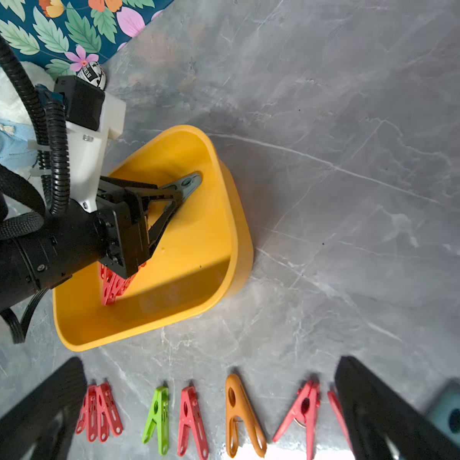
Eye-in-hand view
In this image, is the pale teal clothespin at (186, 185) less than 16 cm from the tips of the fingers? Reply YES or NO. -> NO.
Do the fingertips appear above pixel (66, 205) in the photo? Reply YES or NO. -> NO.
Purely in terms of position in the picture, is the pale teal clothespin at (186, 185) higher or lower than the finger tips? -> Higher.
